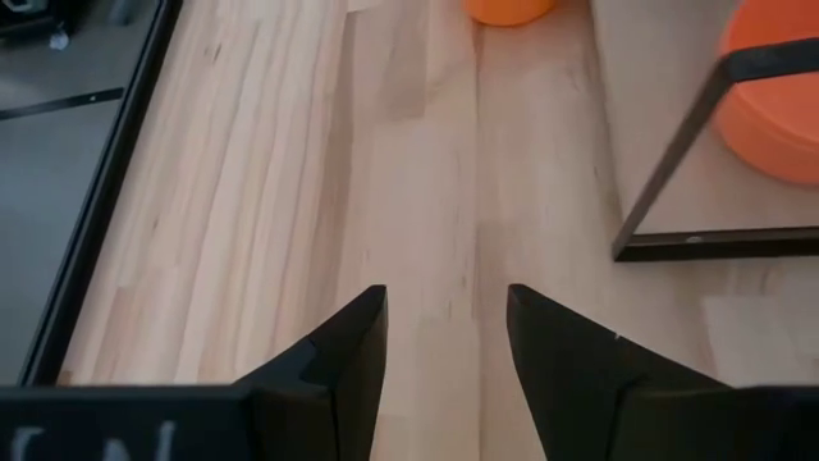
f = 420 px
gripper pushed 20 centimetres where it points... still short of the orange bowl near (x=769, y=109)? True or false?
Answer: false
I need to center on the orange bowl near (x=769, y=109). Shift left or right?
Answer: right
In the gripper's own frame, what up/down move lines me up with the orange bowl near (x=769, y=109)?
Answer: 4.5 centimetres up
